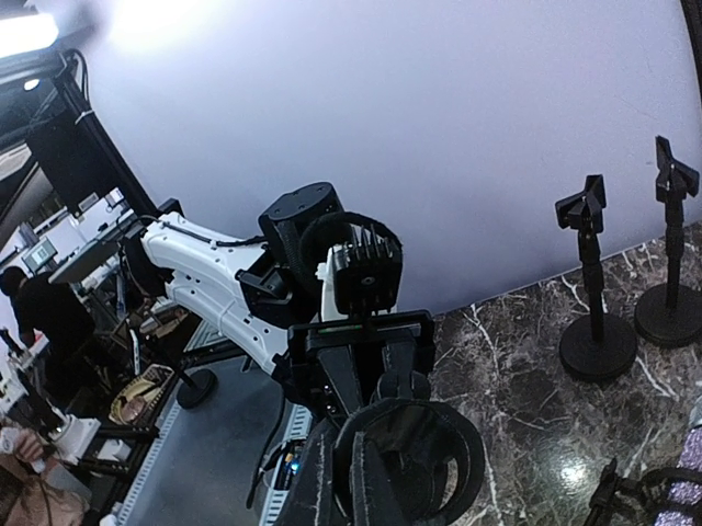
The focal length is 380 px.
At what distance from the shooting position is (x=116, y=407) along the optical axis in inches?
45.77

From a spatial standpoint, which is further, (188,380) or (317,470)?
(188,380)

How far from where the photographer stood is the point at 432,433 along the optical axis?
9.9 cm

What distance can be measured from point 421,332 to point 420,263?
0.395 m

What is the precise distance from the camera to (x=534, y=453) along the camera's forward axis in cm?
35.1

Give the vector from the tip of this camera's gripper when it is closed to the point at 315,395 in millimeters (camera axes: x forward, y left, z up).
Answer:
(166, 19, -43)

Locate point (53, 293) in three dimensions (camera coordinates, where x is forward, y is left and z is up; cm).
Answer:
(233.1, 224.3, -22.7)

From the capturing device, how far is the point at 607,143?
0.466 m

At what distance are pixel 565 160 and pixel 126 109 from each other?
0.738m

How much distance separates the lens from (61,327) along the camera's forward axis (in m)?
2.330

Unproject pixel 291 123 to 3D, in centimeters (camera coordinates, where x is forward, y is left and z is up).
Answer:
(53.9, 7.6, 21.3)

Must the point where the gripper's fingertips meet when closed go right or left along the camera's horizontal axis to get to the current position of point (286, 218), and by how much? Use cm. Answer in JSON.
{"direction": "left", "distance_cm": 4.1}

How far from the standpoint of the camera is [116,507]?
562 mm

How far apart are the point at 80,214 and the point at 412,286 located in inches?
28.98

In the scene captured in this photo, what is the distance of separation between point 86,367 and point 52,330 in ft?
1.323

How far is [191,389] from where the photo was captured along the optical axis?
77.4cm

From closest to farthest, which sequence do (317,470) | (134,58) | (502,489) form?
(317,470)
(502,489)
(134,58)

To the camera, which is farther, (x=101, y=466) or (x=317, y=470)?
(x=101, y=466)

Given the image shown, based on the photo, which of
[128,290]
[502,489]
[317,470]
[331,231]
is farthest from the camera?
[128,290]

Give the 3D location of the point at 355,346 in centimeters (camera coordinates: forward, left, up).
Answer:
(23.5, -0.9, -5.2)

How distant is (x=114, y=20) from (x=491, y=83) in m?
0.614

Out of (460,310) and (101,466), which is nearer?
(460,310)

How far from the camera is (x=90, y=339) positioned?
2519mm

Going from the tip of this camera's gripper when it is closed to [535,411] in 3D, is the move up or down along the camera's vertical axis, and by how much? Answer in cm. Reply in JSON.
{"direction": "down", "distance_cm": 12.8}

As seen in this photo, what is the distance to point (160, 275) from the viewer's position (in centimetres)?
47.9

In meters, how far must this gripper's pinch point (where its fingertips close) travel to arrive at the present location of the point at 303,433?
0.508

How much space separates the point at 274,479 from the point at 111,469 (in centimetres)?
47.0
